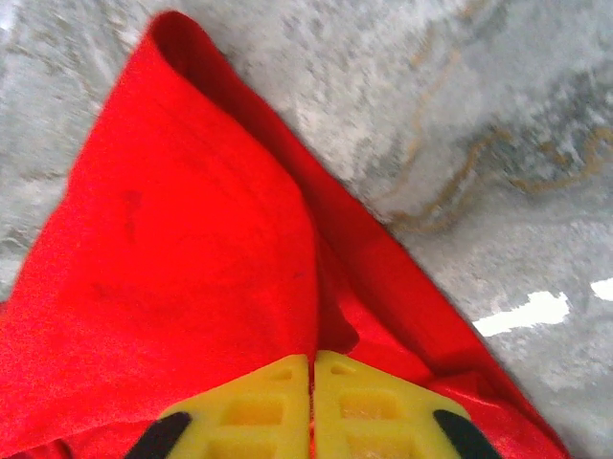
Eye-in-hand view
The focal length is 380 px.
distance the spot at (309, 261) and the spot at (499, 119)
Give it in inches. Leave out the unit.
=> 2.7
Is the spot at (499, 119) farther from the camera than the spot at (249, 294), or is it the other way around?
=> spot at (249, 294)
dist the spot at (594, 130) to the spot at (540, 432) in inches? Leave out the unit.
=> 3.5
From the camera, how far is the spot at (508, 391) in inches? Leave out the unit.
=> 4.4
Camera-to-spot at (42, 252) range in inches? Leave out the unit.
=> 7.8
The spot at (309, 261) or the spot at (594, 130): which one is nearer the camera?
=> spot at (594, 130)
